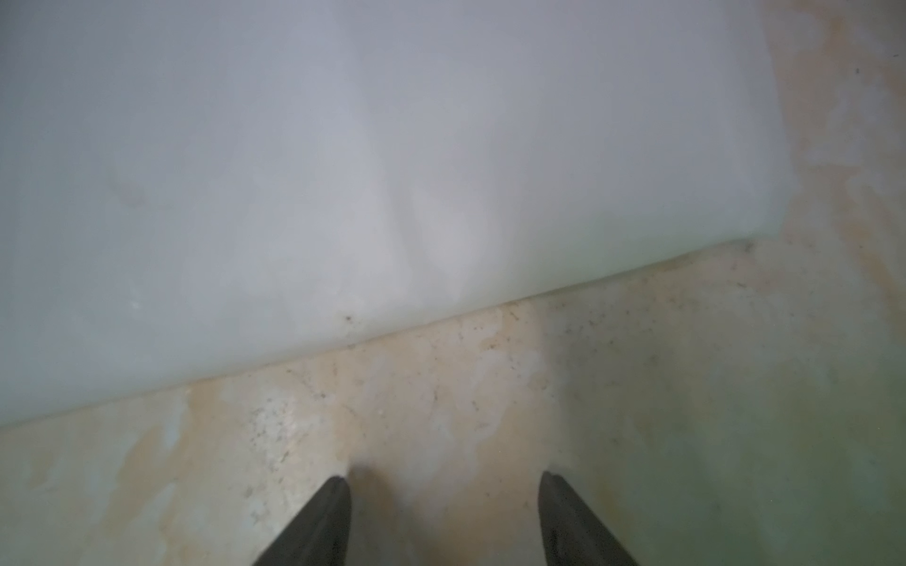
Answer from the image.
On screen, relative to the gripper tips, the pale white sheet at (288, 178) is higher.
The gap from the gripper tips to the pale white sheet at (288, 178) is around 101 mm.
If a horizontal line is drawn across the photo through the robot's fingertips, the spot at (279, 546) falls below it.
